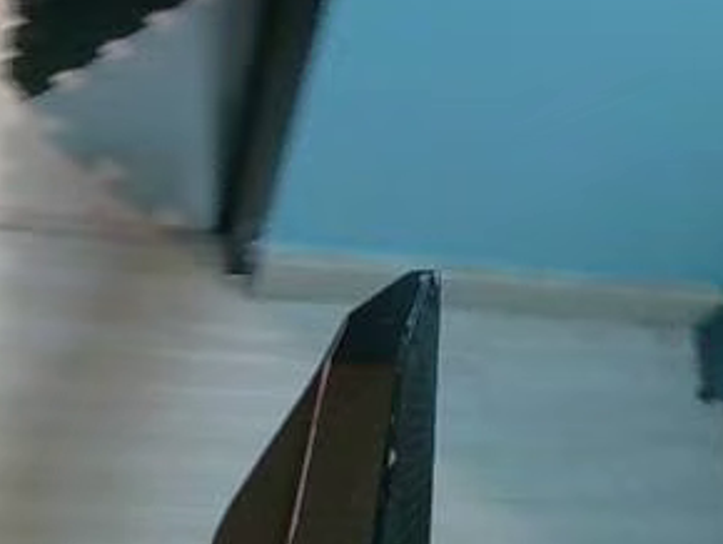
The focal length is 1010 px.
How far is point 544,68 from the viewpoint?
63.4 cm

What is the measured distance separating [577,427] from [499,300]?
0.430ft

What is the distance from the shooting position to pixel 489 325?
904 millimetres

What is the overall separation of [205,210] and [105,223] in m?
0.082

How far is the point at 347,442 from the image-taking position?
0.083 meters

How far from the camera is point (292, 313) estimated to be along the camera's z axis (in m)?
0.888

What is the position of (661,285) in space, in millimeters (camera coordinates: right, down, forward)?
(284, 14, 932)

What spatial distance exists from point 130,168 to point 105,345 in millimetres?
156

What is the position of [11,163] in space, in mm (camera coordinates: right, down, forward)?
(-292, -94, 898)

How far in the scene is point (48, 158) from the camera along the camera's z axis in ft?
2.966

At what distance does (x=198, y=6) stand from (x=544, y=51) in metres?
0.461

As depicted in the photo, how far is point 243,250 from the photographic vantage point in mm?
875

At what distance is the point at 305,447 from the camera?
3.26 inches

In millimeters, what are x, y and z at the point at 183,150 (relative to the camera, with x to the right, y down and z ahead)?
(-156, -109, 923)

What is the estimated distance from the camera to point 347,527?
0.076m

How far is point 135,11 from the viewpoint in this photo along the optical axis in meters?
0.921

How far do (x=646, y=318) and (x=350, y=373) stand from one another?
2.935 ft

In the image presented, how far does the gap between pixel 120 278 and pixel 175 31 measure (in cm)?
24.5
